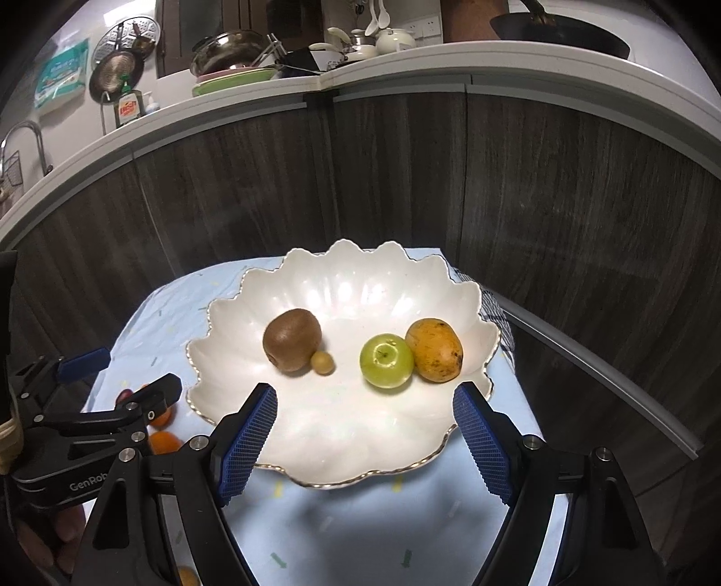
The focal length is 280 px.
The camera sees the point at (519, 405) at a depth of 0.218 m.
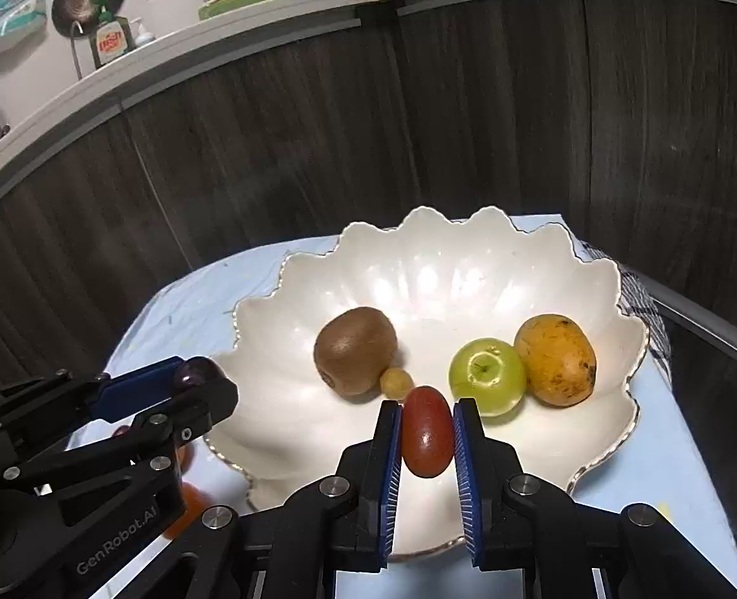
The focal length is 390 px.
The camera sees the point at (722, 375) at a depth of 0.292 m.
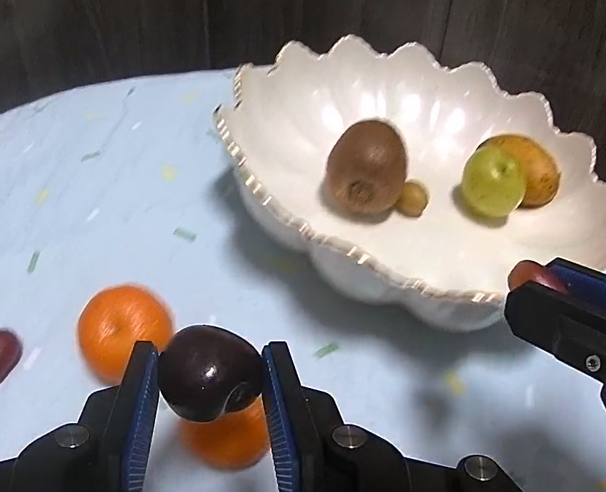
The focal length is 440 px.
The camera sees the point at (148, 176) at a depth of 0.308 m.
